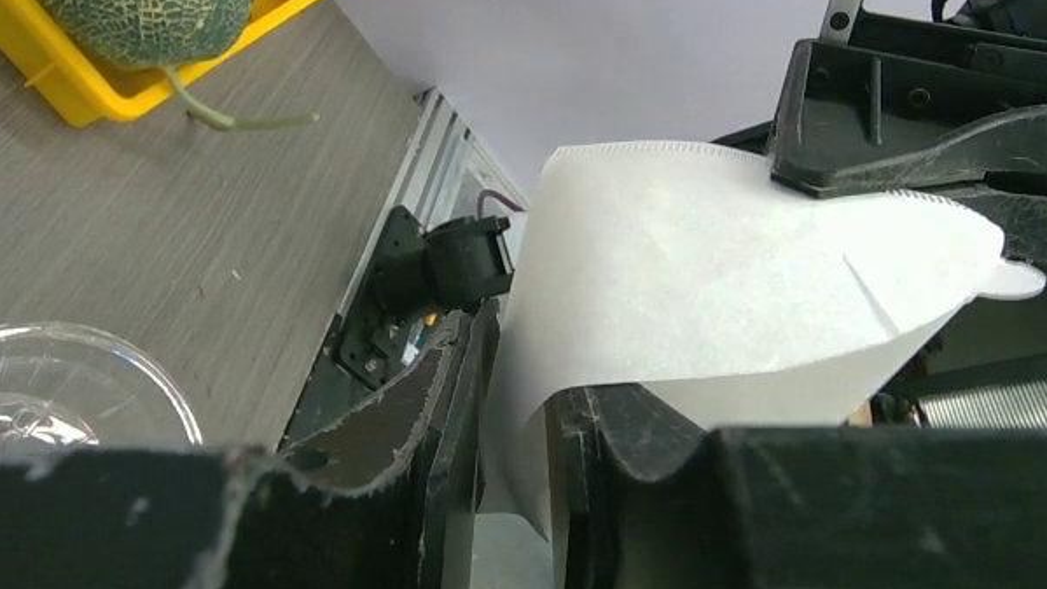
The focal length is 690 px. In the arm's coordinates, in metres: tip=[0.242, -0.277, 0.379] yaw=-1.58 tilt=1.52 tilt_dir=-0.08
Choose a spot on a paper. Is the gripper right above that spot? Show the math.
Paper: pixel (764, 303)
Going straight down, the gripper lands at: (515, 319)
Offset right in the image ≈ 0.018 m
Offset up in the image ≈ -0.003 m
Image right, in the arm's axes = (cos(yaw), sin(yaw)) = (cos(-1.58), sin(-1.58)) = (-0.009, -1.000)
Image up, in the arm's axes = (-sin(yaw), cos(yaw)) = (1.000, -0.009)
Move = offset right × image right + offset up × image up = 0.018 × (-0.009, -1.000) + (-0.003) × (1.000, -0.009) = (-0.003, -0.018) m
New position = tip + move = (0.242, -0.277) + (-0.003, -0.018) = (0.239, -0.295) m
Distance to move = √((-0.003)² + (-0.018)²) = 0.018 m
Lined up (within 0.02 m)? 0.018 < 0.02, so yes
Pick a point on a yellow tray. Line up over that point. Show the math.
Yellow tray: pixel (88, 91)
Going straight down, the gripper lands at: (515, 319)
Offset right in the image ≈ -0.020 m
Offset up in the image ≈ 0.237 m
Image right, in the arm's axes = (cos(yaw), sin(yaw)) = (cos(-1.58), sin(-1.58)) = (-0.009, -1.000)
Image up, in the arm's axes = (-sin(yaw), cos(yaw)) = (1.000, -0.009)
Move = offset right × image right + offset up × image up = -0.020 × (-0.009, -1.000) + 0.237 × (1.000, -0.009) = (0.237, 0.018) m
New position = tip + move = (0.242, -0.277) + (0.237, 0.018) = (0.479, -0.259) m
Distance to move = √(0.237² + 0.018²) = 0.238 m
Lined up before moving (within 0.02 m)? 0.238 ≥ 0.02, so no
